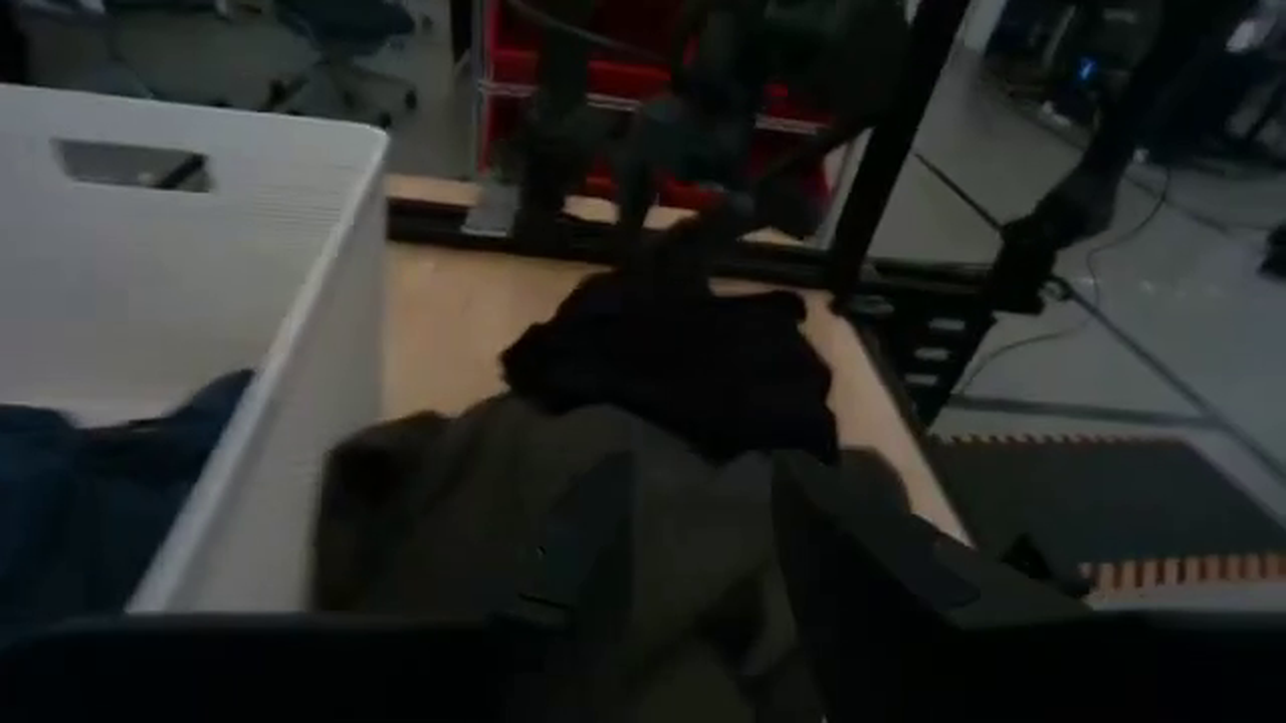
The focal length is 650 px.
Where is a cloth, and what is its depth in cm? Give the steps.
Position in the image: (708, 362)
Edges: (507, 350), (829, 383)
Size in pixels = √((829 − 507)² + (383 − 350)²) = 324 px
Actual size ≈ 23.0 cm
Depth = focal length × actual size ÷ size in pixels = 650 × 23.0 ÷ 324 = 46.1 cm
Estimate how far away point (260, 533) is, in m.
0.22
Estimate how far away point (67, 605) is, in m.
0.28
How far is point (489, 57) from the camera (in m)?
1.79
